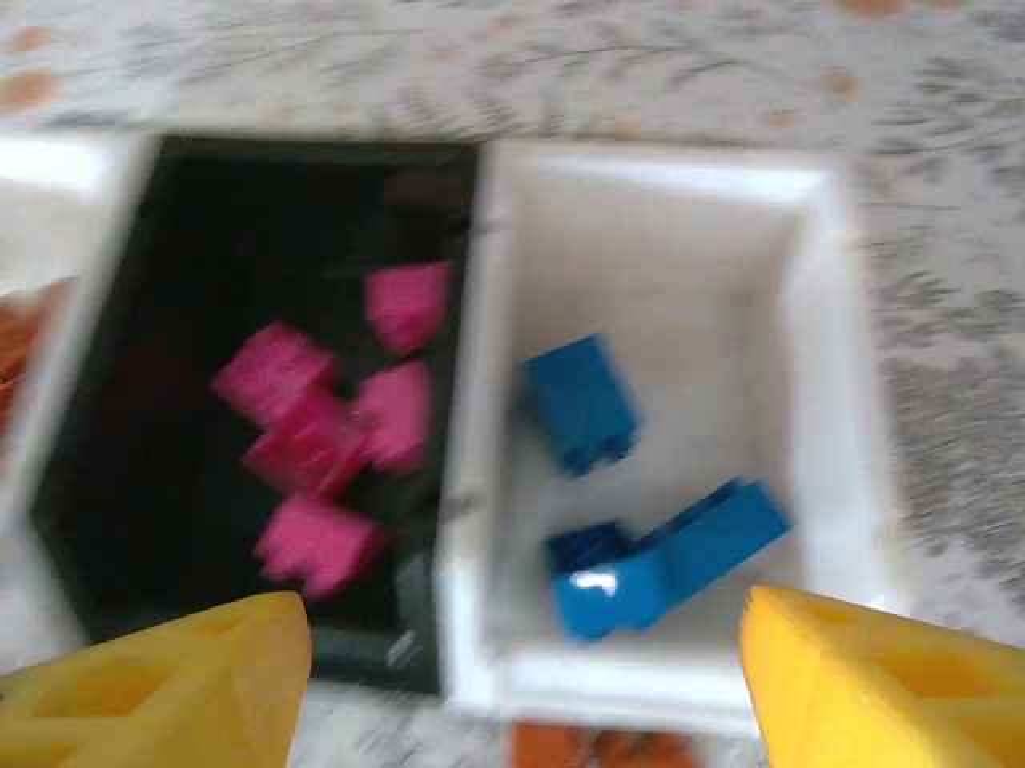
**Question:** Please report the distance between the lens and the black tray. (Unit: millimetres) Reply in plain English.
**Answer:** The camera is 255 mm from the black tray.

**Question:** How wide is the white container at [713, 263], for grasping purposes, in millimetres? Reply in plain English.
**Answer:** Just about 120 mm.

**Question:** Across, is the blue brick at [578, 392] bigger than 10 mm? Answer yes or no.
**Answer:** Yes.

